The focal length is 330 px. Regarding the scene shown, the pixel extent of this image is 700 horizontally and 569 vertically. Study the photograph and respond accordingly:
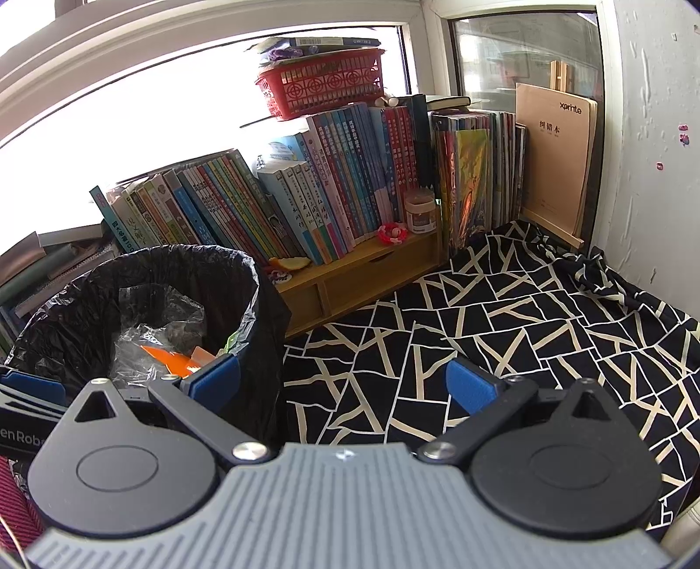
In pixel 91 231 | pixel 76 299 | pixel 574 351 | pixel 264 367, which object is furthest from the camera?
pixel 574 351

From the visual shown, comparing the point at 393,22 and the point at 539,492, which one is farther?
the point at 393,22

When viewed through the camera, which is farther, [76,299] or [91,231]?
[91,231]

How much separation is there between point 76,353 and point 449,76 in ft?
2.739

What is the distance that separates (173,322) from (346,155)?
345 millimetres

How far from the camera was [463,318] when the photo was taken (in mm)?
479

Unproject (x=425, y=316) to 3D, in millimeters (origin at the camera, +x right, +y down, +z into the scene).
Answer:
(123, 55, 499)

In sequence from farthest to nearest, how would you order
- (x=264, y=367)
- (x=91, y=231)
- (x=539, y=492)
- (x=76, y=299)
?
1. (x=91, y=231)
2. (x=76, y=299)
3. (x=264, y=367)
4. (x=539, y=492)

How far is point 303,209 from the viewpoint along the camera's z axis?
45.8 cm

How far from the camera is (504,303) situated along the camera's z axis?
0.486 metres

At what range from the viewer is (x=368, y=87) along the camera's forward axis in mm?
467

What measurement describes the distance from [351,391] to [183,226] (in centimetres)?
32.6

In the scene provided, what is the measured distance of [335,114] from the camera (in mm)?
442

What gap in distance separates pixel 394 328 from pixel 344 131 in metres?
0.310

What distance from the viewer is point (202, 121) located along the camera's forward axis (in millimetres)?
560

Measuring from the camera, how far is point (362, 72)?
0.449m

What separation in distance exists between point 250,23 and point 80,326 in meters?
0.542

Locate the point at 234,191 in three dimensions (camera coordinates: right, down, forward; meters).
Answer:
(-0.165, -0.131, 0.447)

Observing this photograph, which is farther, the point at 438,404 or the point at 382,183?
the point at 382,183

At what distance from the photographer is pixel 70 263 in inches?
12.51

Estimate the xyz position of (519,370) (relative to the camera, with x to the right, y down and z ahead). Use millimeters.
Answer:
(225, 117, 374)

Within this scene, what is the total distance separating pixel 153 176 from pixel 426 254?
1.547 feet

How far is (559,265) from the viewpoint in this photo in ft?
1.648
